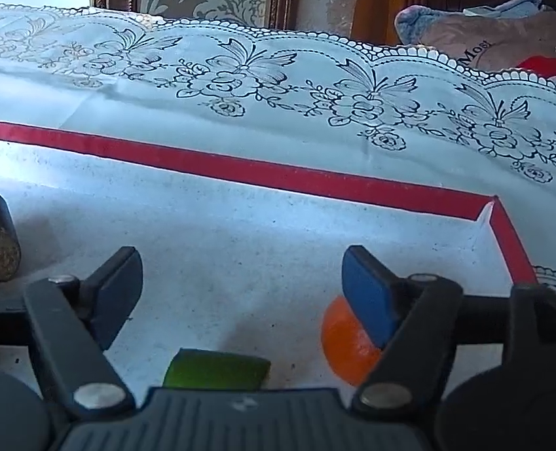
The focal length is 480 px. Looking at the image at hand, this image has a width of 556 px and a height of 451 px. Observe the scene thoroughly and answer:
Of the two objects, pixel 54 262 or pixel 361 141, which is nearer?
pixel 54 262

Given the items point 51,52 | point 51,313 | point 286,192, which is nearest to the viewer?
point 51,313

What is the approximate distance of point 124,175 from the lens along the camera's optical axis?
0.804 ft

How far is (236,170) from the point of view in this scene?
241 mm

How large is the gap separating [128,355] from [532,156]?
333 mm

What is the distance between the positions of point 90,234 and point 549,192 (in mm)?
301

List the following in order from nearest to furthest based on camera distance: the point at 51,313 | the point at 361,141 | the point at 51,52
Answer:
the point at 51,313
the point at 361,141
the point at 51,52

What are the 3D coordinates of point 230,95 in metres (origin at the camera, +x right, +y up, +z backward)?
(-0.037, 0.103, -0.375)

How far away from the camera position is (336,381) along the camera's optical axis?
18.2 cm

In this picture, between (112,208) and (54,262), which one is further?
(112,208)

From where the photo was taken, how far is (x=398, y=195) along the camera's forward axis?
0.24 m

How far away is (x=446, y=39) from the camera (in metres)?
0.91

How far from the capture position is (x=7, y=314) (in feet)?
0.27

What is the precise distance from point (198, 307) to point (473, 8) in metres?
1.24

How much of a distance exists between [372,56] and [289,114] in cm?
16.0

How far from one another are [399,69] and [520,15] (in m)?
1.00

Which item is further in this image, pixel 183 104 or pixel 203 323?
pixel 183 104

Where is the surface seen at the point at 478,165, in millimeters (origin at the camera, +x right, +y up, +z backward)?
(146, 38, -332)

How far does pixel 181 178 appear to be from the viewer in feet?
0.80

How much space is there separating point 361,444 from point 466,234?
0.21m

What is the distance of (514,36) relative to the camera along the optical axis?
37.22 inches

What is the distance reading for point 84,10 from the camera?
51.3 cm

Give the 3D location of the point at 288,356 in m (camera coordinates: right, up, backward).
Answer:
(0.005, -0.052, -0.190)
